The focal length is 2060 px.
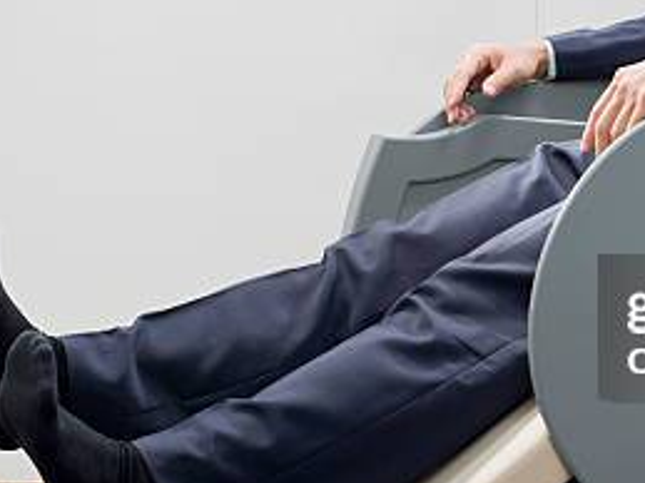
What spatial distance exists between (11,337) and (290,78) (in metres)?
1.15

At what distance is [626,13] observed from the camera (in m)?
3.16

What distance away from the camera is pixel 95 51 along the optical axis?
2.93 m

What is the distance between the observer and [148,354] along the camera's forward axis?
208cm

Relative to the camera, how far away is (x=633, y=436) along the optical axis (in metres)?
1.92

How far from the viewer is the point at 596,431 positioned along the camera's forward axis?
1909 millimetres

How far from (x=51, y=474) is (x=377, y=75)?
1386 millimetres

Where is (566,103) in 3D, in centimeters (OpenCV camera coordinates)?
(30, -17, 252)

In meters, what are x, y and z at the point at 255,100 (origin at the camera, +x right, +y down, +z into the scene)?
(-0.10, -0.21, 3.02)

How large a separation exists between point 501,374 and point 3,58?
3.89 feet

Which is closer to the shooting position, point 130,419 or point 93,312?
point 130,419

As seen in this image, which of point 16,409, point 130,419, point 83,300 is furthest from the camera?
point 83,300

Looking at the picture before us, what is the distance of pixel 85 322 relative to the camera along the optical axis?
9.76 feet

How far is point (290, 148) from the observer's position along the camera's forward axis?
3.04m

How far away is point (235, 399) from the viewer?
1.98 metres

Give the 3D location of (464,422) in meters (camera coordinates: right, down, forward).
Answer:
(0.14, 0.17, 1.96)

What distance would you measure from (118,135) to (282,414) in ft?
3.64

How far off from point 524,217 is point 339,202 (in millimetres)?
902

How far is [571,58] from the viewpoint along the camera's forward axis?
8.18 ft

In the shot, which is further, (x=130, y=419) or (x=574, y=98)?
(x=574, y=98)

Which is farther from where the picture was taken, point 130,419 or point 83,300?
point 83,300

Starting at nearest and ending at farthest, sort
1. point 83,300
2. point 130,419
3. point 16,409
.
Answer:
point 16,409 < point 130,419 < point 83,300

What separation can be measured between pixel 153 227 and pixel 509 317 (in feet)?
3.56
